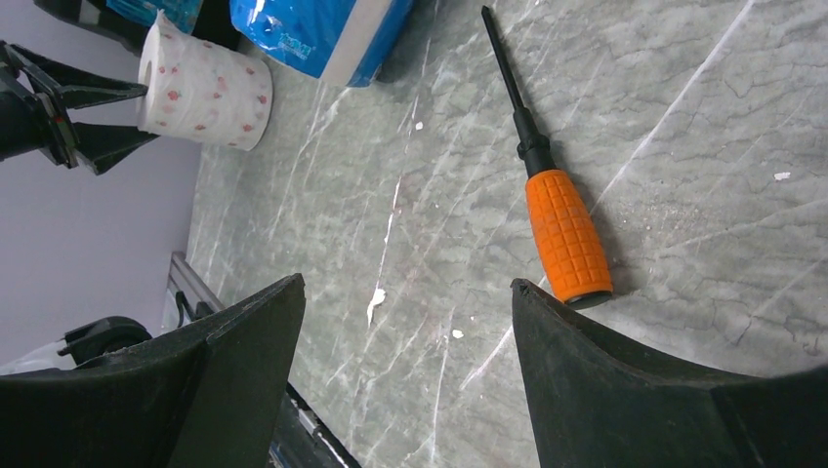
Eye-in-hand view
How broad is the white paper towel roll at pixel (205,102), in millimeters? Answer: It's about 140 millimeters across.
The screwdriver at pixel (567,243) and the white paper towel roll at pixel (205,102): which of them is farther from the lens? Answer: I'd go with the white paper towel roll.
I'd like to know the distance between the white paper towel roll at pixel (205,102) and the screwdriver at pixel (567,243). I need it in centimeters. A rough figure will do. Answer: Looks like 41 centimeters.
